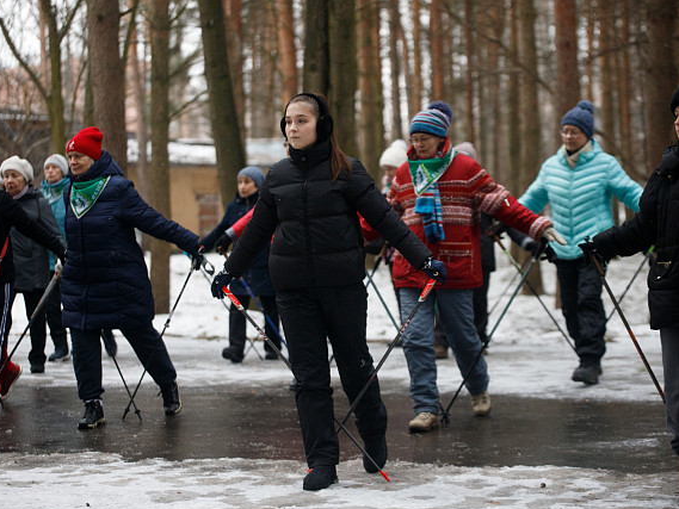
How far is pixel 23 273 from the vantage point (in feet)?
32.3

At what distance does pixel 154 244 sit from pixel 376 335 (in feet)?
11.2

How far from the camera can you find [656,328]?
197 inches

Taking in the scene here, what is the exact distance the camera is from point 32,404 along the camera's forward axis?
8.01 m

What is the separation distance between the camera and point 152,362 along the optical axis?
23.9 feet

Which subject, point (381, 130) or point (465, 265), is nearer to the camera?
point (465, 265)

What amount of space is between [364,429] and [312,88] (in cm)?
829

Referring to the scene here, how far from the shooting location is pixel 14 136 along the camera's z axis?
824 inches

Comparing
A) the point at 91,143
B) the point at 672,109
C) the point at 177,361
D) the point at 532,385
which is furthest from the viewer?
the point at 177,361

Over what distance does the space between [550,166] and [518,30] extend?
17868 mm

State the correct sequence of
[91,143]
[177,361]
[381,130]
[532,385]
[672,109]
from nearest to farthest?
1. [672,109]
2. [91,143]
3. [532,385]
4. [177,361]
5. [381,130]

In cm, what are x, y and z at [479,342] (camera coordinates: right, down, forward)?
(97, 62, 719)

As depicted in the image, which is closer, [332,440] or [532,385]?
[332,440]

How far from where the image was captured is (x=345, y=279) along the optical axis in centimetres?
521

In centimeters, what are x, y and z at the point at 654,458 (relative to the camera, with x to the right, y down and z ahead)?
(183, 118, 601)

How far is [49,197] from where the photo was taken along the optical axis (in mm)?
10756

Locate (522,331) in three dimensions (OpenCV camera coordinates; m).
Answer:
(2.39, 1.01, 13.51)

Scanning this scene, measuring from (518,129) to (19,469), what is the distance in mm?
17647

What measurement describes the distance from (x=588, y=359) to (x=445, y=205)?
2698 mm

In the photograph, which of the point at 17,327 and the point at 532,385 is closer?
the point at 532,385

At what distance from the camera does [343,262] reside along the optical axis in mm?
5204

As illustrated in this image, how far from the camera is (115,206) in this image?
694 centimetres

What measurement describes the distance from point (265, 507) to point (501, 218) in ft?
9.85
